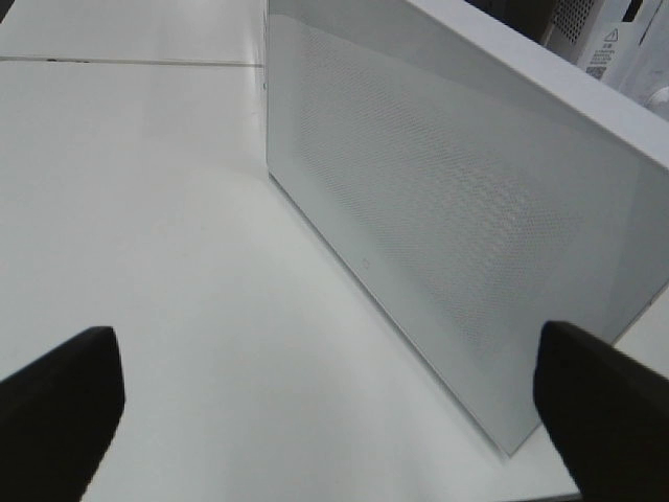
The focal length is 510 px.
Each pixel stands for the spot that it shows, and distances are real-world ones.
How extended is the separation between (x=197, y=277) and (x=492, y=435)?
0.894 feet

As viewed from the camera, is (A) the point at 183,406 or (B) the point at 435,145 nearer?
(B) the point at 435,145

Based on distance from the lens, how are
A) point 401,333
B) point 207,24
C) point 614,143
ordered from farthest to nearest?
point 207,24
point 401,333
point 614,143

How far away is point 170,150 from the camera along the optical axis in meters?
0.574

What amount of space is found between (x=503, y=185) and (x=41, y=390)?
0.241m

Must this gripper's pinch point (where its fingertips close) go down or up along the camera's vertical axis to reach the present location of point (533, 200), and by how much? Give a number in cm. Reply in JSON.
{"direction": "up", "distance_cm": 4.6}

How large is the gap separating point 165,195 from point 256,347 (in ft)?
0.659

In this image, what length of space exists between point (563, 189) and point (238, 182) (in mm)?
368

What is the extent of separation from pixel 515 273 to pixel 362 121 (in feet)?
0.495

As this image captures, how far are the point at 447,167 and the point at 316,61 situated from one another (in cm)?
14.8

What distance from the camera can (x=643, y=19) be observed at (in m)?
0.503

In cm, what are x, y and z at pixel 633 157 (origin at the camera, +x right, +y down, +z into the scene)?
(12.4, -2.9, 21.4)

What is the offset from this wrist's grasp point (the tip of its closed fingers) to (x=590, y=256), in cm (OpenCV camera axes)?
(12.3, -1.8, 12.7)

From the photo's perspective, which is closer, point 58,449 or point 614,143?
point 58,449

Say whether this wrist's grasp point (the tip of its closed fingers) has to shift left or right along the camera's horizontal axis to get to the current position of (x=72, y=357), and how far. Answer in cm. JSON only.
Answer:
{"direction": "left", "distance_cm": 5.0}

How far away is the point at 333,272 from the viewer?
47.7 centimetres

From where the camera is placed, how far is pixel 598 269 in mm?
246

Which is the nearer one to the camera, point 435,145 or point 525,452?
point 435,145

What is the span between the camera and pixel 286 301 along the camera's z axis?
1.478 feet

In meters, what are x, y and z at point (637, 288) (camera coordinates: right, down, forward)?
(0.136, 0.027, 0.233)

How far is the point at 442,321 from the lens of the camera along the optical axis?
37.4 cm

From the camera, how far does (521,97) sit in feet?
0.816

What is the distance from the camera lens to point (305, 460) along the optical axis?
36.1 cm

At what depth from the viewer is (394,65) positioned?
31.7cm

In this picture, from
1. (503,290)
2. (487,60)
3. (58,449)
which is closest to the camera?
(58,449)

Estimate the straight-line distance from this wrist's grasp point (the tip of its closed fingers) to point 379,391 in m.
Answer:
0.298

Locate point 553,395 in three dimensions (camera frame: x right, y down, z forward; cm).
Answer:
(4.8, 3.7, 11.4)
